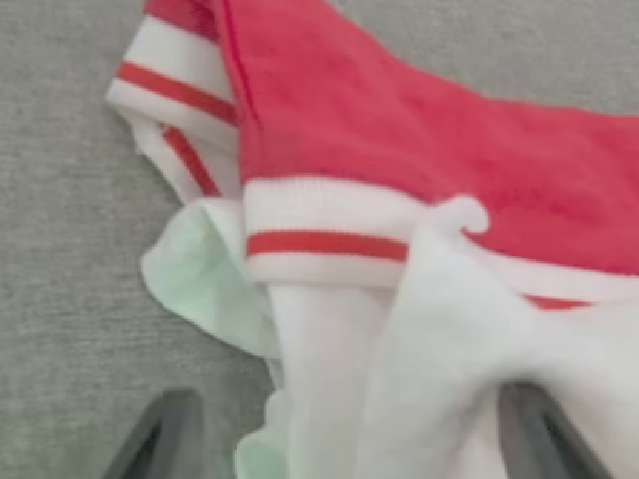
what is distance of the spot at x=108, y=218 to the camera
(Unit: cm) Leave out the unit.

14.6

Compare the depth of the spot at x=146, y=255 and the spot at x=309, y=456; which is closer to the camera?

spot at x=309, y=456

From this vantage point, how far off is the spot at x=83, y=148, in cm? Leave out the unit.

15.3

Which one's nearer, the spot at x=584, y=126 or the spot at x=63, y=160?

spot at x=63, y=160

